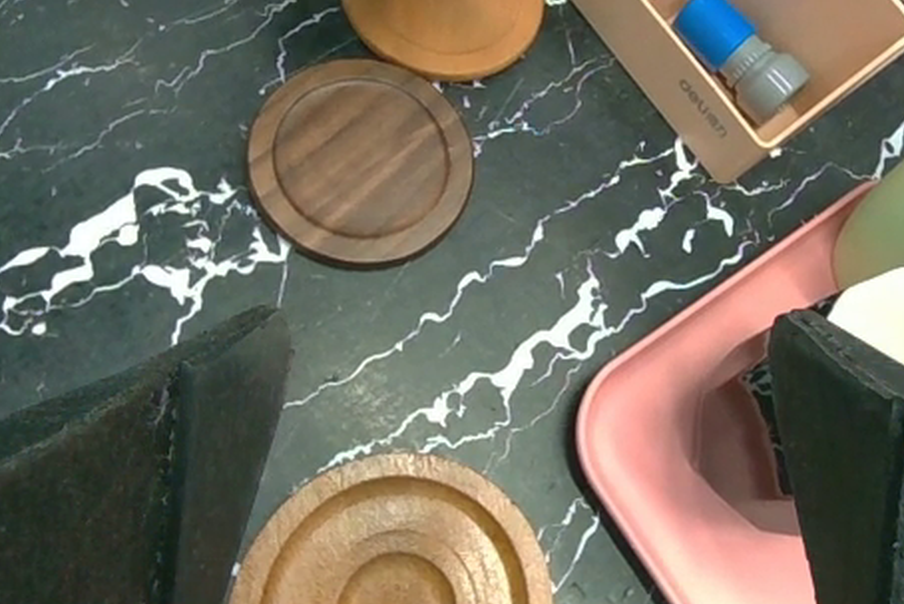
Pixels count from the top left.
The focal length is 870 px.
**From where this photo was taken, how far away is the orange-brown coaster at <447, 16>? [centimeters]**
37.9 centimeters

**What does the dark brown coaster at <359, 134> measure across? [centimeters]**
8.7 centimeters

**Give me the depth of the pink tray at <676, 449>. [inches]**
13.6 inches

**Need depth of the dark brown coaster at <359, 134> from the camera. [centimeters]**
35.0 centimeters

